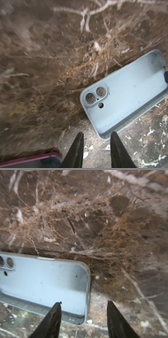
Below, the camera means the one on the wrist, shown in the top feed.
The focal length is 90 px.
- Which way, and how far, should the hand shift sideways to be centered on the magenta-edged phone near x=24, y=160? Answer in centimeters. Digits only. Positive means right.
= -8.4
